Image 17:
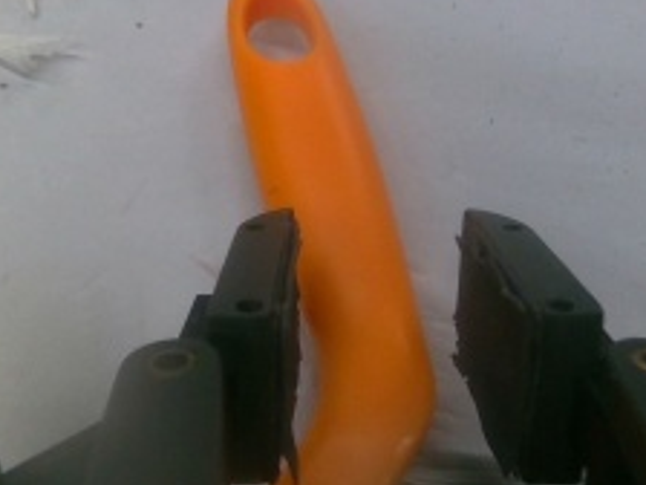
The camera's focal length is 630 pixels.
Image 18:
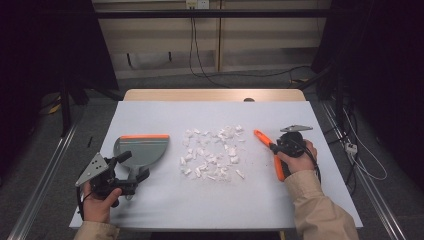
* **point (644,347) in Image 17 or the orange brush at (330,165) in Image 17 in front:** point (644,347) in Image 17
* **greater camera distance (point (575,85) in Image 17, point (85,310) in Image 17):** point (575,85) in Image 17
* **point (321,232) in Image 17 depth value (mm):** 107
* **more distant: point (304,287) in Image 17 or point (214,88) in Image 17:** point (214,88) in Image 17
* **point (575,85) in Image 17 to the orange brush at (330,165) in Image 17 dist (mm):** 73
